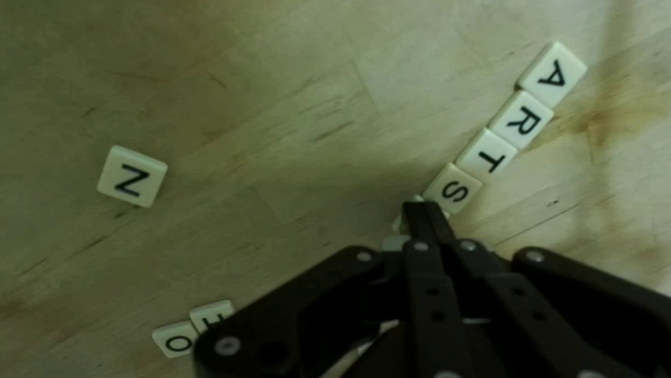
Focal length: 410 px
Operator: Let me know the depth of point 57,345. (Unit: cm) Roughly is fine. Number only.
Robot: 18
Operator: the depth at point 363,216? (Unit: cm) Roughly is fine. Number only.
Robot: 17
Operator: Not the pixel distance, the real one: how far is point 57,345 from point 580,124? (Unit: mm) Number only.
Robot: 244
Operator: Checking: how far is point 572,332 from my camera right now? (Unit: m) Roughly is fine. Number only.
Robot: 0.08
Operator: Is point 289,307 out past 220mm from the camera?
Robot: No
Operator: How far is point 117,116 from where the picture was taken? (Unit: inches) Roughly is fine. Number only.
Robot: 5
